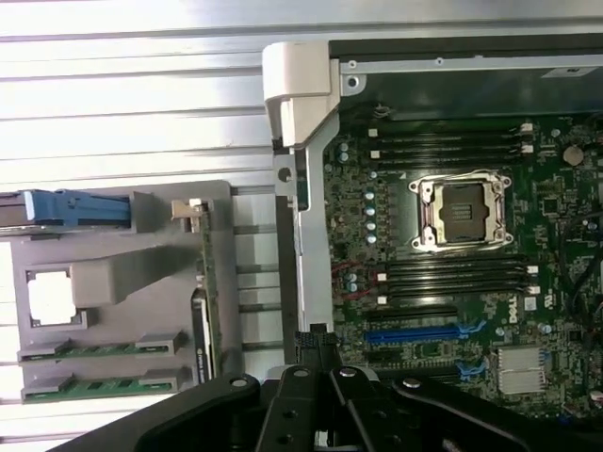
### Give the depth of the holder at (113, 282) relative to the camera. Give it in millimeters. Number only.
229

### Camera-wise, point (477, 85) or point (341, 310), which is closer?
point (477, 85)

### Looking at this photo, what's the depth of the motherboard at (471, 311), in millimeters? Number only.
366

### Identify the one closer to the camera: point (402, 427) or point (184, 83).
point (402, 427)

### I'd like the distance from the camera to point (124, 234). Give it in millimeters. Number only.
363

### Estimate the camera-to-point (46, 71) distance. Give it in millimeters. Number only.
365

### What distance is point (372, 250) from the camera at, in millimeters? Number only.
361

